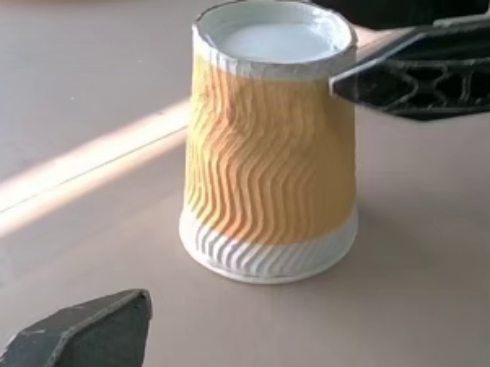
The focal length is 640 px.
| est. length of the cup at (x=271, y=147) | 10.6 cm |
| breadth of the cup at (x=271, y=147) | 6.3 cm |
